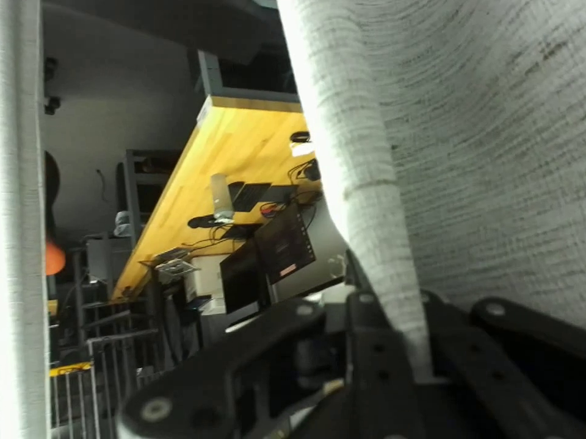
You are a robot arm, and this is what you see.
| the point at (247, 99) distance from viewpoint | 1.570 meters |
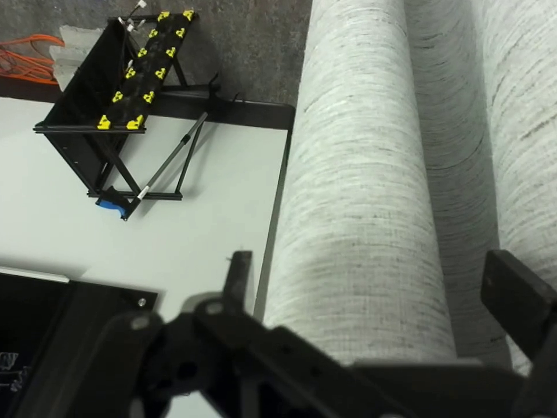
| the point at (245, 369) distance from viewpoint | 0.094 meters |
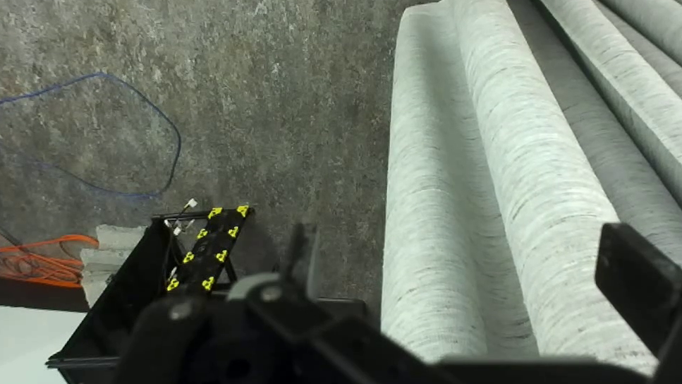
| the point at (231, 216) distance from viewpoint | 1.855 meters |
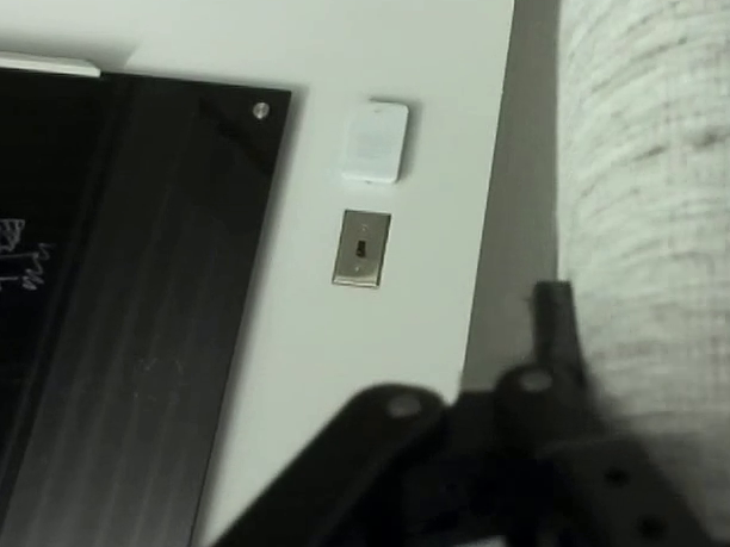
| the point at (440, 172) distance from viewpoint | 1.309 meters |
